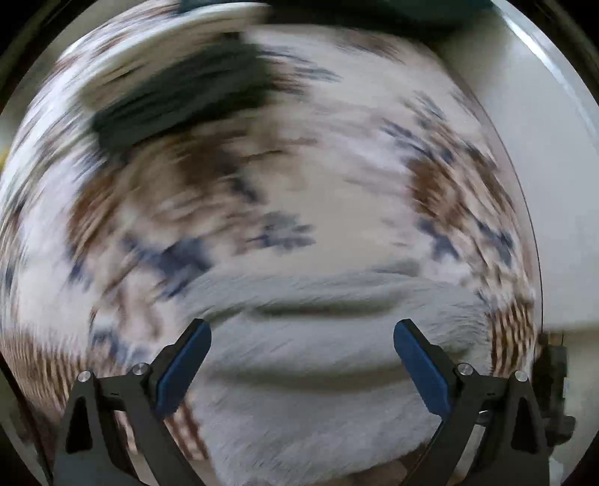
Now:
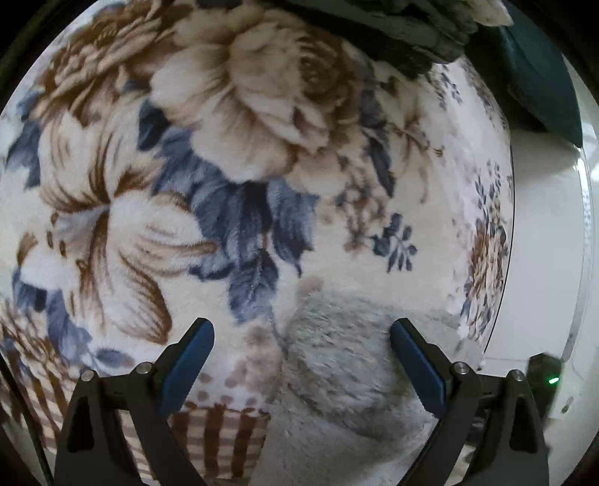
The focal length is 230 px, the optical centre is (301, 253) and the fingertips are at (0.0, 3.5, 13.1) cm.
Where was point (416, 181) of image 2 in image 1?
[286, 178]
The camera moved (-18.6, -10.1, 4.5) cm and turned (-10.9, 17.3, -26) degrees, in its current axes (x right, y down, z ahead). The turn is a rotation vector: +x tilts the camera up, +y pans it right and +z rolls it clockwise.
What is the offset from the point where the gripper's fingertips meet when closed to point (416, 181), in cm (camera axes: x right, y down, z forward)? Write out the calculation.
Match in image 1: (286, 178)
Lens distortion: too large to triangulate
Depth ≈ 24.1 cm
Right of the camera ≈ 13.9 cm
Down from the camera ≈ -8.6 cm
From the fingertips = (right, down, depth) − fingertips = (13.9, -8.6, 24.1) − (0.0, 3.5, 13.1) = (13.9, -12.1, 11.0) cm
Between the fingers? no
